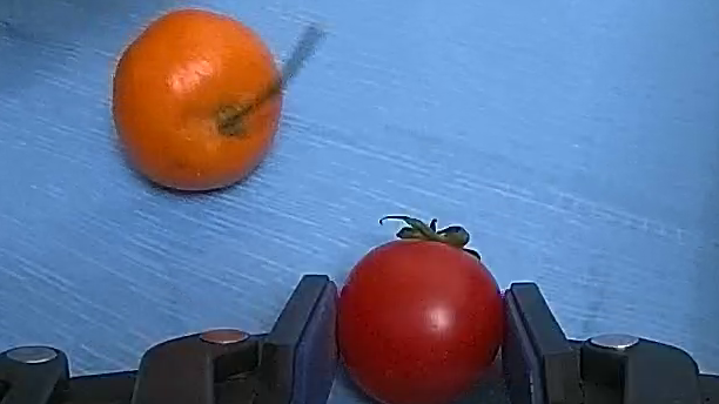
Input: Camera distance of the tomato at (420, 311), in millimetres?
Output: 135mm
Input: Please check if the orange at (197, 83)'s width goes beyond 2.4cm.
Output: yes
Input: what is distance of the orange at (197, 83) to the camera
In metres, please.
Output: 0.187m
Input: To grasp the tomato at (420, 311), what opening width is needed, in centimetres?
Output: 2.7cm
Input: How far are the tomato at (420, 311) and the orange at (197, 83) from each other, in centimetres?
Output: 8.0cm
